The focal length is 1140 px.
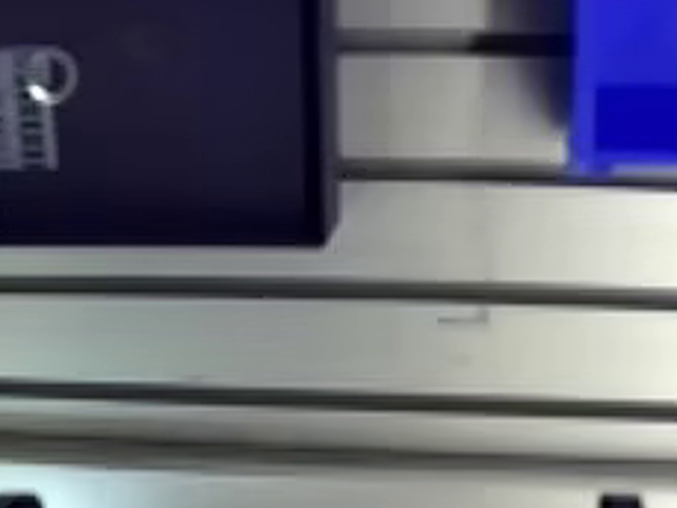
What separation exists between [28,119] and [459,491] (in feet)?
0.776

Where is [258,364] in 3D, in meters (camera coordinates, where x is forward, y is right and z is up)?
(0.474, -0.033, -0.046)

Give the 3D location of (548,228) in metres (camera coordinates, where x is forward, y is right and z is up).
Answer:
(0.433, 0.081, 0.010)

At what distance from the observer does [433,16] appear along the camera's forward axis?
0.413 m

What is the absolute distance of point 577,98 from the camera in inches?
13.43

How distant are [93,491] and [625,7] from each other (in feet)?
0.999

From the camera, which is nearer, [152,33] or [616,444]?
[152,33]

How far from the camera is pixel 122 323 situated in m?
0.479

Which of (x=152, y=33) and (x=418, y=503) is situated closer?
(x=152, y=33)

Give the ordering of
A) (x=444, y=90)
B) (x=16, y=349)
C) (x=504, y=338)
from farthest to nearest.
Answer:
(x=16, y=349)
(x=504, y=338)
(x=444, y=90)

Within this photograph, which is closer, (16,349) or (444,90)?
(444,90)

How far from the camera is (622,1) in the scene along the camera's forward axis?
395mm

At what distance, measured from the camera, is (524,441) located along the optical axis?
467mm

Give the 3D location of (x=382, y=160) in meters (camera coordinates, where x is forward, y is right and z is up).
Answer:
(0.440, 0.017, 0.036)

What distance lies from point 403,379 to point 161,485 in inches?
4.73

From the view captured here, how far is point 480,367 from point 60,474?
194mm

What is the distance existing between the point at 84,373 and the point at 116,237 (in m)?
0.080

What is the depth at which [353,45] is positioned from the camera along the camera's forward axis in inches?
16.86

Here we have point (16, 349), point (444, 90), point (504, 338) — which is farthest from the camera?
point (16, 349)

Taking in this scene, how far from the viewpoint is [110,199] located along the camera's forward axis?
0.453 metres

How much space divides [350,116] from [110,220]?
0.350 ft

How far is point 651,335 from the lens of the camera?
17.31 inches

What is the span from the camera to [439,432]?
1.549 feet
